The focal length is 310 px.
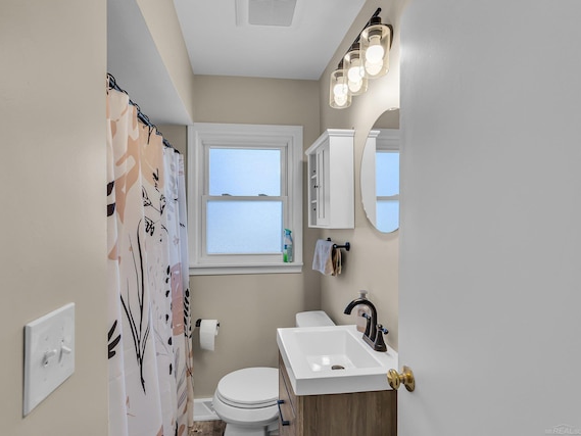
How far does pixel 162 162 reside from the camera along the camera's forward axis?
1473mm

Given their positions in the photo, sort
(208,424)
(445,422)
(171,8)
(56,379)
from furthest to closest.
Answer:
(208,424) → (171,8) → (445,422) → (56,379)

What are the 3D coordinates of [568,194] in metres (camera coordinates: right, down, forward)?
(0.37, -0.03, 0.44)

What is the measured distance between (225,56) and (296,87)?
61cm

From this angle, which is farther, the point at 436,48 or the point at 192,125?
the point at 192,125

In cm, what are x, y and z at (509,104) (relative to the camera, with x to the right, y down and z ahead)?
(35, -18, 53)

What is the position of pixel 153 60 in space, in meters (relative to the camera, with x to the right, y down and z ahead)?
(-0.59, -0.68, 1.33)

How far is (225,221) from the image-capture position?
246cm

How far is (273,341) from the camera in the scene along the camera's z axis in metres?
2.40

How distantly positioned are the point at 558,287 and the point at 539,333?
0.25 ft

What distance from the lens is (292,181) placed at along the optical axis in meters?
2.46

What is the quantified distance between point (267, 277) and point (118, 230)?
5.06 ft

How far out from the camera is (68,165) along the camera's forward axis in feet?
1.83

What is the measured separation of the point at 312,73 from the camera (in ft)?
7.75

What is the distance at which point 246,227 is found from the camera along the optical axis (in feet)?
8.17

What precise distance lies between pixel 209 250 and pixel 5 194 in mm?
2066

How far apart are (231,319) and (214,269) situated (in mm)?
397

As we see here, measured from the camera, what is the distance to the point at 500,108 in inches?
21.3

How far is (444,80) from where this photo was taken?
69 cm

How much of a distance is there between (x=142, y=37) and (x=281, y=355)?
57.5 inches

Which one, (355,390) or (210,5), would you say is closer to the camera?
(355,390)

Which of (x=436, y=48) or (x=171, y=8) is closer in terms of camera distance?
(x=436, y=48)

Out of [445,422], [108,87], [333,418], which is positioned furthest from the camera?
[333,418]
